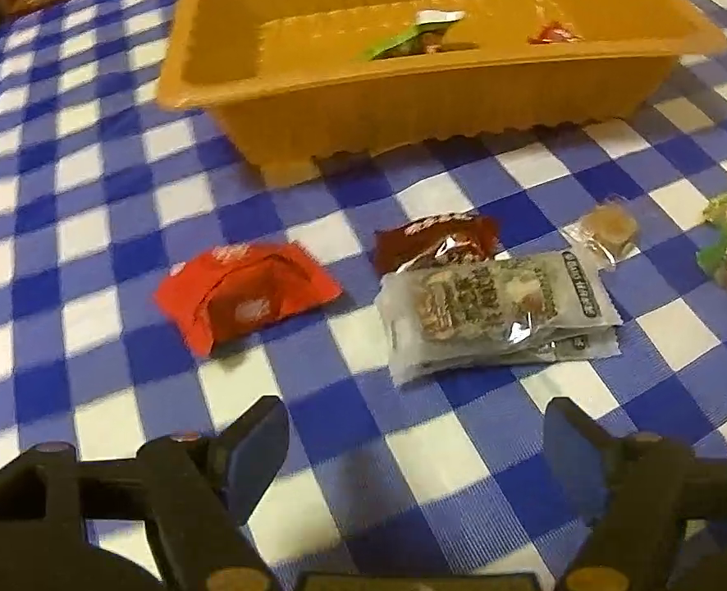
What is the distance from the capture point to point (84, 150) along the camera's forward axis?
1.082 feet

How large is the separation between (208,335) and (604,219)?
0.17m

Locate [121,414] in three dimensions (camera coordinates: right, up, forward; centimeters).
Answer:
(-9.6, -4.8, 22.6)

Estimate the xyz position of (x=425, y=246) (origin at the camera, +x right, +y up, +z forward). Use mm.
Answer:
(26, 20, 255)

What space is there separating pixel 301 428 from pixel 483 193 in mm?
141

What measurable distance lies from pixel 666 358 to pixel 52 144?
0.35 metres

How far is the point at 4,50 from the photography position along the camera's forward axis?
0.43m

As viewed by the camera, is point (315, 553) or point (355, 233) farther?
point (355, 233)

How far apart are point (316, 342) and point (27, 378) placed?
0.13m

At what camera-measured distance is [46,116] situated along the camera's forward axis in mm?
356

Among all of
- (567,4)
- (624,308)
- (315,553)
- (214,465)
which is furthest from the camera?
(567,4)

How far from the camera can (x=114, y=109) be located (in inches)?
13.91

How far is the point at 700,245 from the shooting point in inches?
9.92

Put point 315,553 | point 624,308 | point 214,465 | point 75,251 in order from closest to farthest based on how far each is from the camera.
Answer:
point 214,465 < point 315,553 < point 624,308 < point 75,251

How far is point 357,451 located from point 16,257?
0.666 ft

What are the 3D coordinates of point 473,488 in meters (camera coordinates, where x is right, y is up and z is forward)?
(0.036, -0.067, 0.200)

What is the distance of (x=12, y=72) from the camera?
399 millimetres

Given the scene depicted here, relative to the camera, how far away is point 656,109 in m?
0.31

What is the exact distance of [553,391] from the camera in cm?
21.9

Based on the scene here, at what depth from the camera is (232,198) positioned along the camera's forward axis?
296 millimetres

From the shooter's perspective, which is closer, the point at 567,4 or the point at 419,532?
the point at 419,532

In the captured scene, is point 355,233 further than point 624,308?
Yes

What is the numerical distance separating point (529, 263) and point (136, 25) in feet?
1.21
